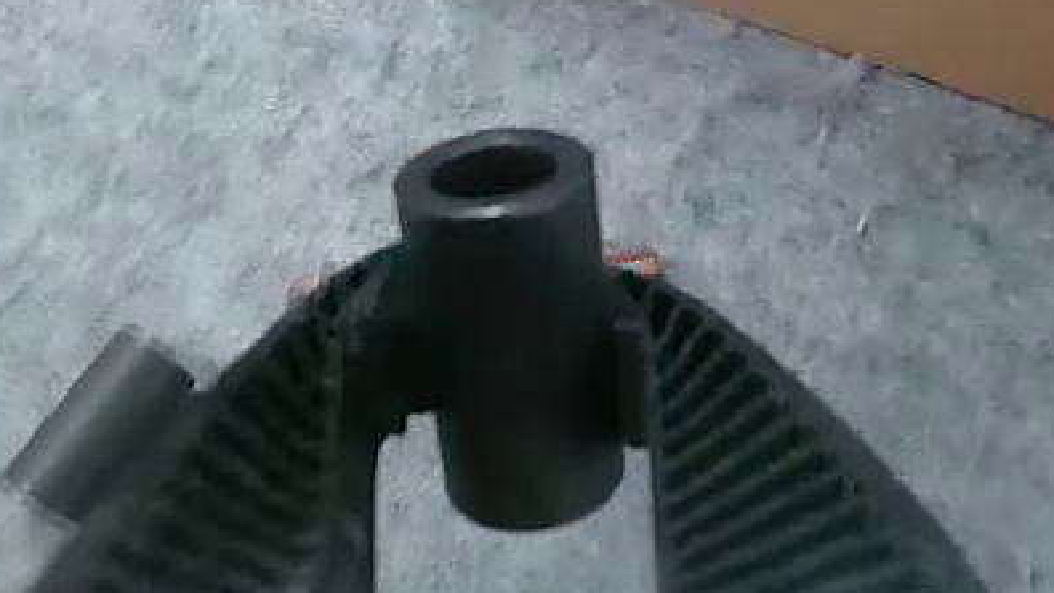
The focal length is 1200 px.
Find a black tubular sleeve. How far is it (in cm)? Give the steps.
Pixel: (509, 336)
Edges: (468, 137), (552, 526)
Apparent size = √((552 − 468)² + (526 − 137)²) = 398 px
True size ≈ 4.1 cm
Depth = focal length × true size ÷ apparent size = 1200 × 4.1 ÷ 398 = 12.4 cm
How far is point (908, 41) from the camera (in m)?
0.25
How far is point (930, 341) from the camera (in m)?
0.23
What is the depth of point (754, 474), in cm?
9.9
